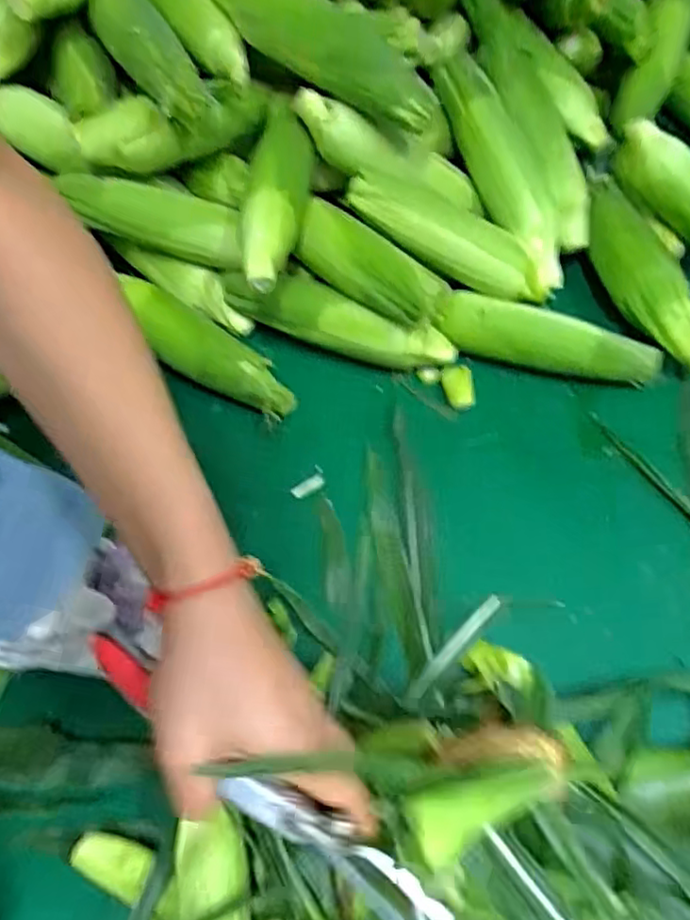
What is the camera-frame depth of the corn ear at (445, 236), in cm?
57.4
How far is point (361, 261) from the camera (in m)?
0.547
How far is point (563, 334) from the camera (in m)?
0.561
